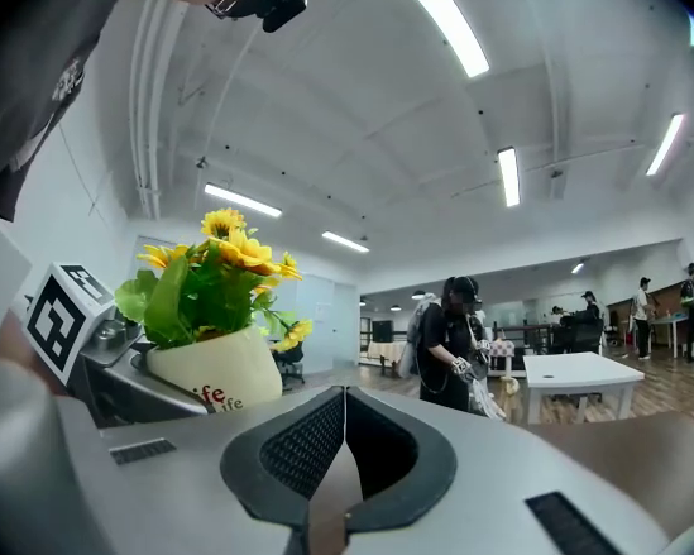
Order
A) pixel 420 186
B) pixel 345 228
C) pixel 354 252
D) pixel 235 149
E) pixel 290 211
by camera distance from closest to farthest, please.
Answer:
pixel 235 149 → pixel 420 186 → pixel 290 211 → pixel 345 228 → pixel 354 252

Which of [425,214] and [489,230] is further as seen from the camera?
[425,214]

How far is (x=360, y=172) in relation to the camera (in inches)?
129.01

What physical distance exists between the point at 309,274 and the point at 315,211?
1.538 metres

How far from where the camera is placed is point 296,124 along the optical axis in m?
2.336

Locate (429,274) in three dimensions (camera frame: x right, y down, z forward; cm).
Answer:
(203.6, -7.8, 451.2)

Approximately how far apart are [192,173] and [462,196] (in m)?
5.214

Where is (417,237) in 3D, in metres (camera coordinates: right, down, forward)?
(1.850, -1.079, 4.806)

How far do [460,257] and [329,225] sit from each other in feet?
10.642

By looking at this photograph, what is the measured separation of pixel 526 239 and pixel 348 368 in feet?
17.162

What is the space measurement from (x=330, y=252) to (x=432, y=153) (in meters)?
3.465

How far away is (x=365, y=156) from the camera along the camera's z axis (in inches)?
114.76

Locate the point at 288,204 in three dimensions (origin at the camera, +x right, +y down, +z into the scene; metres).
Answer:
(-1.230, -1.562, 3.866)

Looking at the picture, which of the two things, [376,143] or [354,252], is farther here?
[354,252]

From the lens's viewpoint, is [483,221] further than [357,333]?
No

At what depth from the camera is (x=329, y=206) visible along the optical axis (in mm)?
4081

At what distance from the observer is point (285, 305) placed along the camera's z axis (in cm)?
415.9

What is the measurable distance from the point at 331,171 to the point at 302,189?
73.8cm

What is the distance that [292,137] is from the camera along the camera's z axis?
100.04 inches

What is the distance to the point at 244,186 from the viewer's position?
320.7 centimetres

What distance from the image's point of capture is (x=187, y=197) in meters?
2.953

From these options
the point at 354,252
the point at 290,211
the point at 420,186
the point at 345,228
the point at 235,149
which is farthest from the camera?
the point at 354,252

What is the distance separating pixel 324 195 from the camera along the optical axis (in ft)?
12.858
